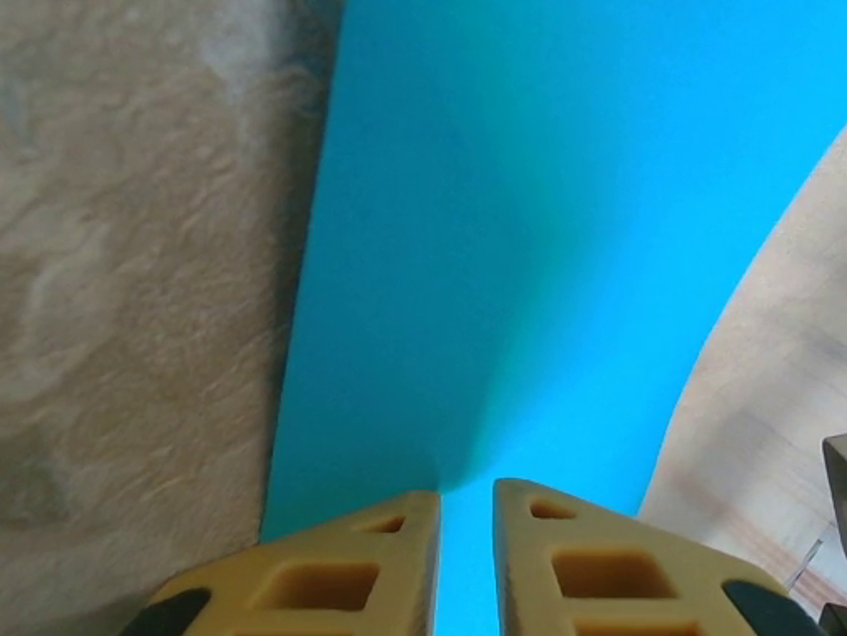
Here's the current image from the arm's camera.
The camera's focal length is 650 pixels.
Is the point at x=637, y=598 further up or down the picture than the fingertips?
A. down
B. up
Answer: A
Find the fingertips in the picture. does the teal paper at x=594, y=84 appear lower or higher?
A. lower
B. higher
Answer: B
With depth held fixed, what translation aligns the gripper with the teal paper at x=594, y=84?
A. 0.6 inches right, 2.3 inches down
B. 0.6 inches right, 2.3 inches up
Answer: B
